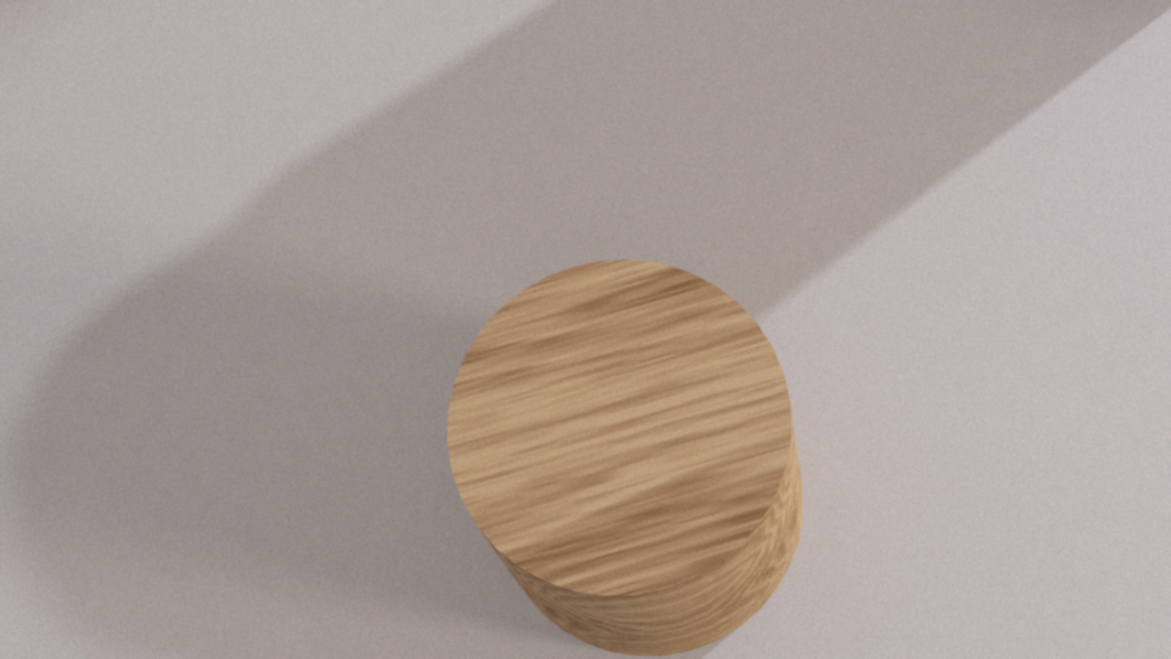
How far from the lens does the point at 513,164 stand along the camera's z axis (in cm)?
47.0

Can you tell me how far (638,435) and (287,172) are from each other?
0.106m

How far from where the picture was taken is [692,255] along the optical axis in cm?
46.2

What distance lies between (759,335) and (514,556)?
48 millimetres

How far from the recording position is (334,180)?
47.3 centimetres

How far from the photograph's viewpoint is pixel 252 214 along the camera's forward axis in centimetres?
47.3

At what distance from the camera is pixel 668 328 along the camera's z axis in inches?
15.83

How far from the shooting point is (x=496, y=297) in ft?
1.523

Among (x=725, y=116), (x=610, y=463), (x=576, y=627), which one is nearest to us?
(x=610, y=463)

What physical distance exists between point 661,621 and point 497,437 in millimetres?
41

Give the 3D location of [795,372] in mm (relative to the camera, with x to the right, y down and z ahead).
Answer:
(35, 7, 455)

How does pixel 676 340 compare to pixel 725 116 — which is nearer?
pixel 676 340

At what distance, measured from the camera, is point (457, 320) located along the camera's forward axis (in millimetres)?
464

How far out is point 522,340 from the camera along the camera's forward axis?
404 mm

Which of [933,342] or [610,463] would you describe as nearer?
[610,463]

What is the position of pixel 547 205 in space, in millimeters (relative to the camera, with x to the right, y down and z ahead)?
(-7, -21, 468)

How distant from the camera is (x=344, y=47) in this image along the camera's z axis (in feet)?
1.574

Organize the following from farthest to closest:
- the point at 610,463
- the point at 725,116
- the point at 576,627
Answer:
the point at 725,116
the point at 576,627
the point at 610,463

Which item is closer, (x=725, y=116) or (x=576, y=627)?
(x=576, y=627)

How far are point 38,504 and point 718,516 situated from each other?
13.2 cm

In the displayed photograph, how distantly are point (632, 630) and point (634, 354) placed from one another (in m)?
0.047

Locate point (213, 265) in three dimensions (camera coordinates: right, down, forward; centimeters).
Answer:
(-6.4, -1.1, 47.1)

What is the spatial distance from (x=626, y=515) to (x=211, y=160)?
0.122 meters
